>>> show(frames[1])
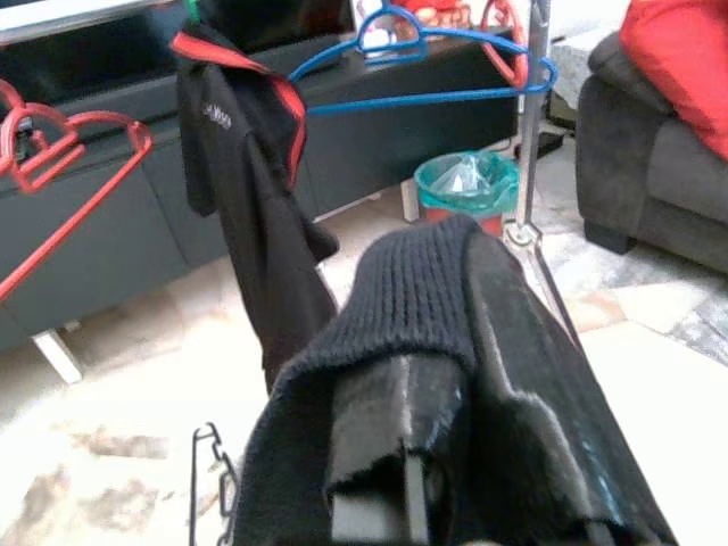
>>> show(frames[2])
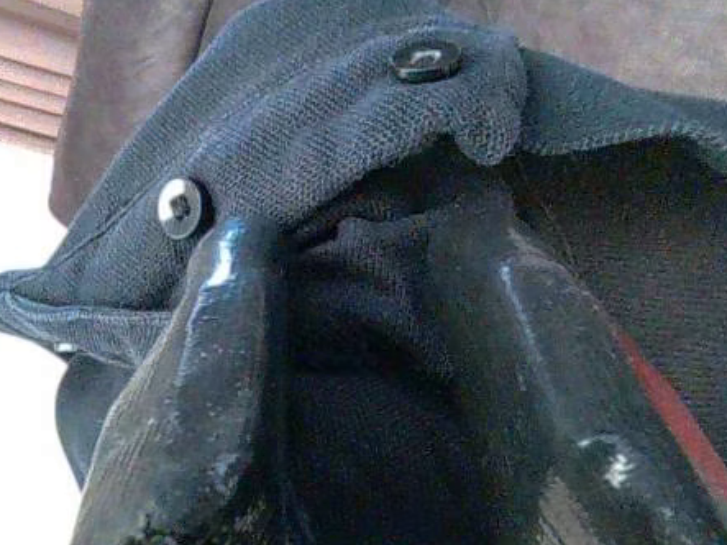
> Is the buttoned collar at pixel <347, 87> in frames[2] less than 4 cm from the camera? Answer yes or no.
no
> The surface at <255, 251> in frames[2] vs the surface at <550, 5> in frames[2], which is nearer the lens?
surface at <255, 251> in frames[2]
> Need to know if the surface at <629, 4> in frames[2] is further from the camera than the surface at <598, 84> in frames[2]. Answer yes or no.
yes
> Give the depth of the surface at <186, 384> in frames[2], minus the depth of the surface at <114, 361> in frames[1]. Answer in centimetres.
-104
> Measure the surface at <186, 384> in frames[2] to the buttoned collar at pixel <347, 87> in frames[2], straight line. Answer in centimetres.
5
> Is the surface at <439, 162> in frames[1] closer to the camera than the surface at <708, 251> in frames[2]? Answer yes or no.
no
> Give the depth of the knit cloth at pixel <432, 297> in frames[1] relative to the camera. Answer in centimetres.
7
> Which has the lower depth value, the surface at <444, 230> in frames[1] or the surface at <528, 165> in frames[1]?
surface at <444, 230> in frames[1]
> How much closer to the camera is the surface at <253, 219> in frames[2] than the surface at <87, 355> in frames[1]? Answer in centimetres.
102
